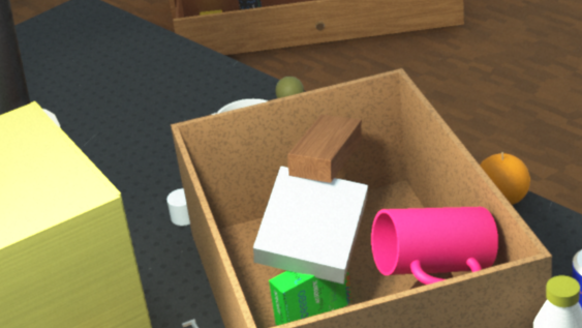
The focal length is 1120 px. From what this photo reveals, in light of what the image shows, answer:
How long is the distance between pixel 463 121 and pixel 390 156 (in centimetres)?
145.6

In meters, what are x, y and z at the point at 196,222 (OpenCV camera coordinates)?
(-0.112, 0.070, 1.339)

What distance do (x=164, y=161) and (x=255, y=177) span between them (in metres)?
0.223

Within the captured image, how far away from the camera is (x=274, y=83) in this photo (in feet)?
5.763

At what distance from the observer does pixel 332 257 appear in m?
1.240

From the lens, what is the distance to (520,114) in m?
2.892

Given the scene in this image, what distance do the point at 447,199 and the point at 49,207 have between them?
51.5 centimetres

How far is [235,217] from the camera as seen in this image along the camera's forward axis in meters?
1.456

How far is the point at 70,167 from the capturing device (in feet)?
3.569

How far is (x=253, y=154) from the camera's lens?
1413 millimetres

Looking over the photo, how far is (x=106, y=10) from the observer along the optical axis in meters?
2.038

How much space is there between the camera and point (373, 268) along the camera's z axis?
1.362m

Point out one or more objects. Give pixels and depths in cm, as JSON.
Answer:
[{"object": "mug", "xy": [433, 241], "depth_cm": 114.7}, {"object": "cylinder", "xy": [178, 208], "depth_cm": 146.1}]

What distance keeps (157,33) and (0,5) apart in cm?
70.2

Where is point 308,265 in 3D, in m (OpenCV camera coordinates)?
(0.019, 0.112, 1.245)
